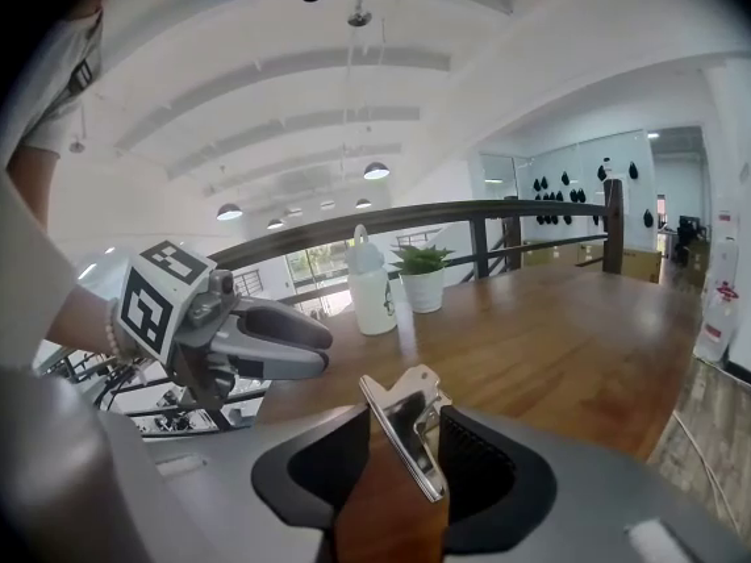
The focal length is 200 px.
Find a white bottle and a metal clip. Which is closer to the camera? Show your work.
White bottle: pixel (371, 293), depth ~ 37.4 cm
Metal clip: pixel (405, 411), depth ~ 18.8 cm
Comparison: 18.8 < 37.4
Closer to the camera: metal clip
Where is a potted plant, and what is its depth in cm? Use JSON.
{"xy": [421, 267], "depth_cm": 42.3}
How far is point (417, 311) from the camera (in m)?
0.478
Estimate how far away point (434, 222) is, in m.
0.717
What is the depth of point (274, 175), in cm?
404.9
